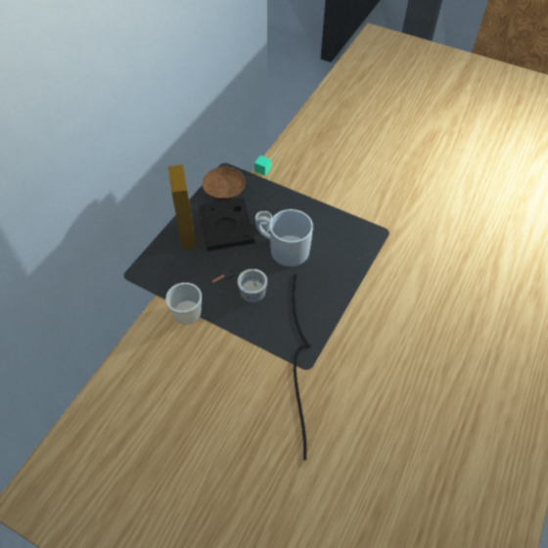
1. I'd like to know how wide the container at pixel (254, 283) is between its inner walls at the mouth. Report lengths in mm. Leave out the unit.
49
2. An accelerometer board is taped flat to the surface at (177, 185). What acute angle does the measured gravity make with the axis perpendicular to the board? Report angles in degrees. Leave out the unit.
1
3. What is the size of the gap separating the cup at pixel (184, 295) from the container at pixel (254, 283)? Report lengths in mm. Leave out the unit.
75
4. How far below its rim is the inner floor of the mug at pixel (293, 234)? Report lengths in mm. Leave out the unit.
77
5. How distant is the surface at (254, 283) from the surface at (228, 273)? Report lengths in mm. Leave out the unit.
61
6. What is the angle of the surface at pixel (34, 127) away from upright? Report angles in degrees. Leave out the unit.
0
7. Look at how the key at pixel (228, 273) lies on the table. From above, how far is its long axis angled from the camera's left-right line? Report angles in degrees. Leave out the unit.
36
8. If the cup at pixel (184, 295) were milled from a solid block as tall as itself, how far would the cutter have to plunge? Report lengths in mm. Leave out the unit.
50
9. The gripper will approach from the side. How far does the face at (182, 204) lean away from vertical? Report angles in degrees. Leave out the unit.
0
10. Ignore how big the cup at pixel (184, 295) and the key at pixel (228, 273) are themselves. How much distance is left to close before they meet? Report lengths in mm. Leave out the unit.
56
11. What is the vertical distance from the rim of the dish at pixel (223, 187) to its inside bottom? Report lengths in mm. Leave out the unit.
16
